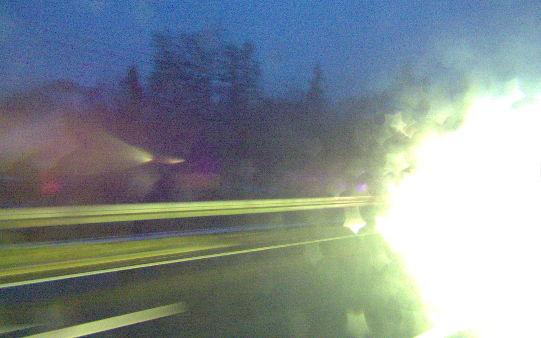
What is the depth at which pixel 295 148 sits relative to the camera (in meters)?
43.0

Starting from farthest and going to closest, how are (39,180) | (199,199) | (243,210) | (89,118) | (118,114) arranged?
(118,114) → (89,118) → (39,180) → (243,210) → (199,199)

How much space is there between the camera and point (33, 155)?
3366 centimetres

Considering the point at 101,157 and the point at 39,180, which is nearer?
the point at 39,180

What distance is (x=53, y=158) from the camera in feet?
113

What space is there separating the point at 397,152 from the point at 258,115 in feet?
72.7

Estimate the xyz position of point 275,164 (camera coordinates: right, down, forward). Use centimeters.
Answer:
(40, -87, 3910)

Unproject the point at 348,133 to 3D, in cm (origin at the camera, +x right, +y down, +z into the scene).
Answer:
(1074, -515, 3944)

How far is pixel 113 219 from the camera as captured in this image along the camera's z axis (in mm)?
4988

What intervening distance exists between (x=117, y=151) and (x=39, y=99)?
11.0 metres

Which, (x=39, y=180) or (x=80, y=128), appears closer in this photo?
(x=39, y=180)

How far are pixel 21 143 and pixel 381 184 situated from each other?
44.7 meters

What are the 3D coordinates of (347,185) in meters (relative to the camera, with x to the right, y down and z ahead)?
(13.34, 2.52, 49.46)

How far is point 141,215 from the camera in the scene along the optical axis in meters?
5.17

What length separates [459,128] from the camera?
41.1m

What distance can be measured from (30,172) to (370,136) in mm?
43212

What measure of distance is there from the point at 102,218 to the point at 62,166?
38.5 meters

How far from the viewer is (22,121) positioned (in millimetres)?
32844

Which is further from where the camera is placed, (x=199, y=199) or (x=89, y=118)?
(x=89, y=118)

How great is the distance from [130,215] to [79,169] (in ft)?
145

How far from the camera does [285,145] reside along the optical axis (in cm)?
4247

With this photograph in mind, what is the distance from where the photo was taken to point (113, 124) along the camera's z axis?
4280 cm

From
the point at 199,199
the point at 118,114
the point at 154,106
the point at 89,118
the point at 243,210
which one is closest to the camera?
the point at 199,199
